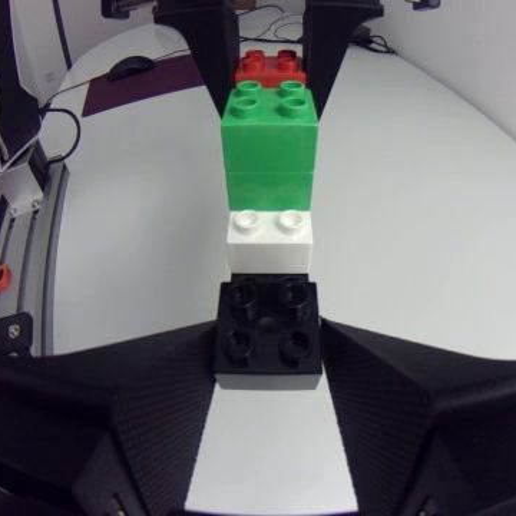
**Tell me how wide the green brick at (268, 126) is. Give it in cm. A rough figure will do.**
Close to 3 cm.

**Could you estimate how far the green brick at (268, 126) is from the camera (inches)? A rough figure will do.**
It's about 4 in away.

